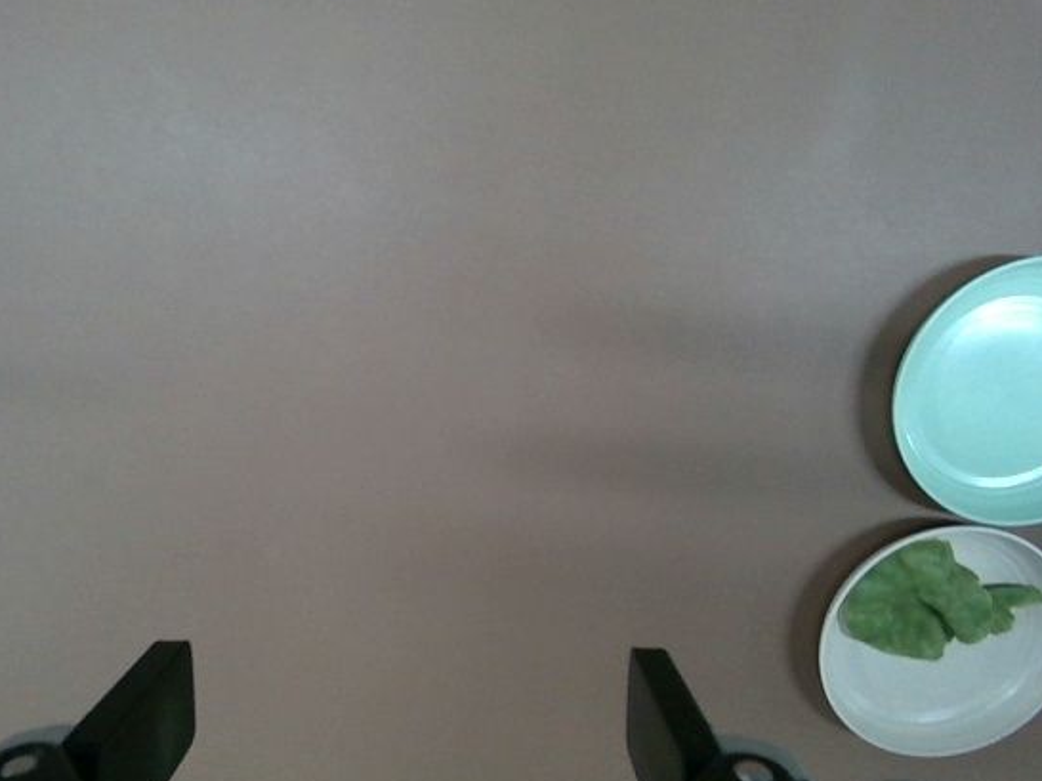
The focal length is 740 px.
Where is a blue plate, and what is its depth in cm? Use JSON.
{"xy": [979, 377], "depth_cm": 54.0}
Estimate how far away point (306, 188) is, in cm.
51.8
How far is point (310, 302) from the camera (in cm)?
53.5
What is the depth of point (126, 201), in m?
0.52
